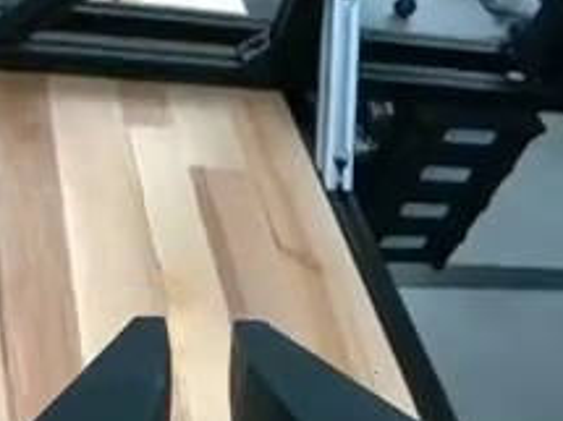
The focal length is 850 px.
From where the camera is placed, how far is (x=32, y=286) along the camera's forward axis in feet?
1.50

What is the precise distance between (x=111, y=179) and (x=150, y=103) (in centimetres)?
9.2

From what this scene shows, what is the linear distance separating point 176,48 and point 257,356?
22.65 inches

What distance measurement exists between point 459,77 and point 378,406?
26.97 inches

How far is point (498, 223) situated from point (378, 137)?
1.53 metres

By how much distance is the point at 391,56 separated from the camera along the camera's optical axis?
29.62 inches

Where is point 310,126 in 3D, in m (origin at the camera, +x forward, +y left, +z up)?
(0.649, -0.018, 0.062)

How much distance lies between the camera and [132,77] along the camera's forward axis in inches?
24.54

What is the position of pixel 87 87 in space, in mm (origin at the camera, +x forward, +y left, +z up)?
(601, 141, 89)

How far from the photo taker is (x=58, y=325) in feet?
1.46

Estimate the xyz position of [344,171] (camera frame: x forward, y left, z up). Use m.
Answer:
(0.614, -0.041, 0.027)

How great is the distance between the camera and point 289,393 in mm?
83

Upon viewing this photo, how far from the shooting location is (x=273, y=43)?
2.122 ft

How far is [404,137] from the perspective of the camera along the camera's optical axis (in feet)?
2.41

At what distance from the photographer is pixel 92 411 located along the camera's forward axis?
75 millimetres

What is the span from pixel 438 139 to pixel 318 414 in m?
0.69

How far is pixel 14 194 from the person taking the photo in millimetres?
502

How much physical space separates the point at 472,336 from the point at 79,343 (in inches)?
59.97
